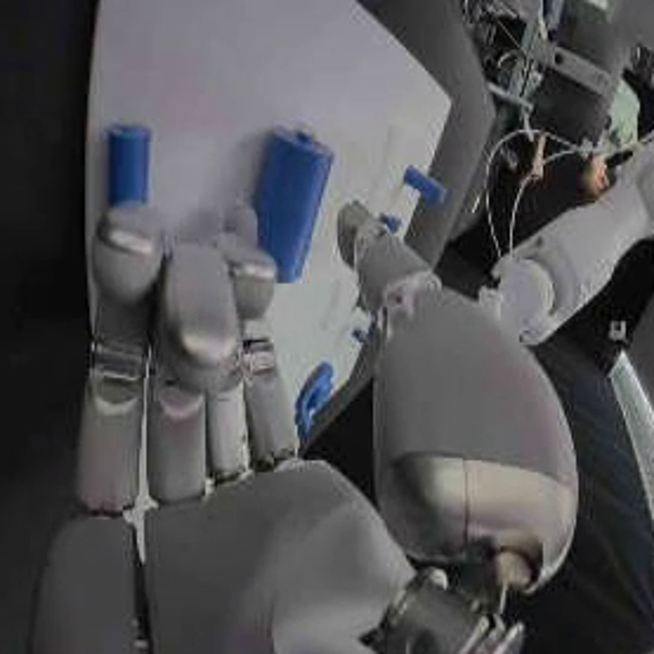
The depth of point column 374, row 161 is 243 mm.
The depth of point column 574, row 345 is 2475 mm.
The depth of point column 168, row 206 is 120 mm.
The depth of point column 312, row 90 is 153 mm.
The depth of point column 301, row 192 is 142 mm.
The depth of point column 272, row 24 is 113 mm.
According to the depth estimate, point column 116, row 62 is 73 mm from the camera.
